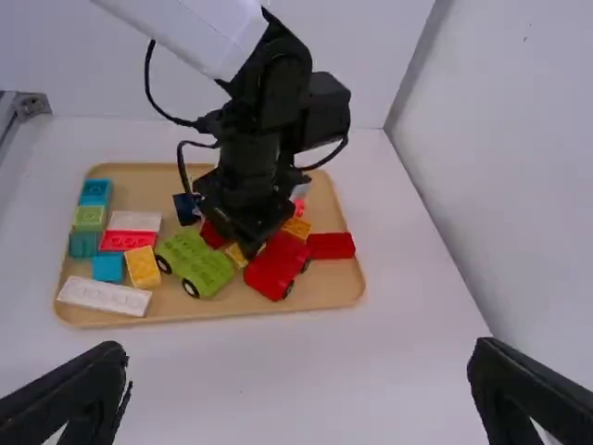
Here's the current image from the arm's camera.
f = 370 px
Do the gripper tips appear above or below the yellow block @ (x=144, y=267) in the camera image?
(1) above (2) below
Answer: (2)
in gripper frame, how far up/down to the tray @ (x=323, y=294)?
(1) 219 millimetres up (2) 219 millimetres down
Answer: (2)
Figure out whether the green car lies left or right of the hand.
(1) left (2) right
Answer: (1)
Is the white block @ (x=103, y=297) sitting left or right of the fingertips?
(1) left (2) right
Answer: (1)
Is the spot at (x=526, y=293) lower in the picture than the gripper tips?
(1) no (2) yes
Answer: (1)
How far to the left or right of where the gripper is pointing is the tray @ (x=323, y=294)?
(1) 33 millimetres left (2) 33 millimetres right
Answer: (2)
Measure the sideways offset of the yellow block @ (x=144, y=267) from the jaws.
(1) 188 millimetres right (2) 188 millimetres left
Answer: (2)
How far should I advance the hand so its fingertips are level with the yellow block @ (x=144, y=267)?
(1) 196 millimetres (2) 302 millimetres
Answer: (2)
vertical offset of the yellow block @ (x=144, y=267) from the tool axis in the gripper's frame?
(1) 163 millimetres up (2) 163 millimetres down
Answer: (2)
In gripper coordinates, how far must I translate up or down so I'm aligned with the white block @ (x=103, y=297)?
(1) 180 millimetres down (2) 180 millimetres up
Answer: (1)
